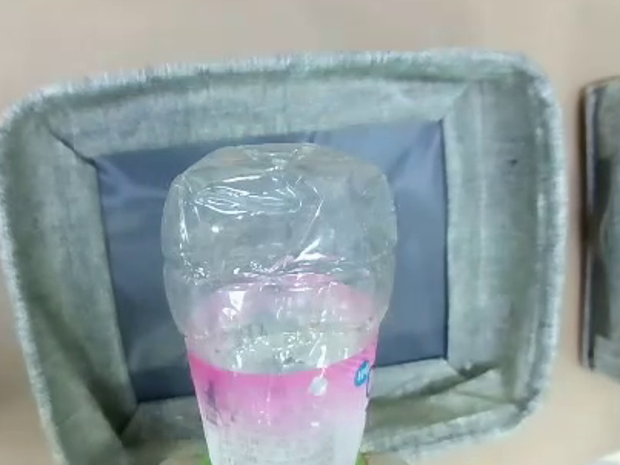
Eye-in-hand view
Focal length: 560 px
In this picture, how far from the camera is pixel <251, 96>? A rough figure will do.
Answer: ~31 centimetres
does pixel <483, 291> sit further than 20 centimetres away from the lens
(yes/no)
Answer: yes
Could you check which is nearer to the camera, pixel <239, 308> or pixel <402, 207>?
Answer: pixel <239, 308>
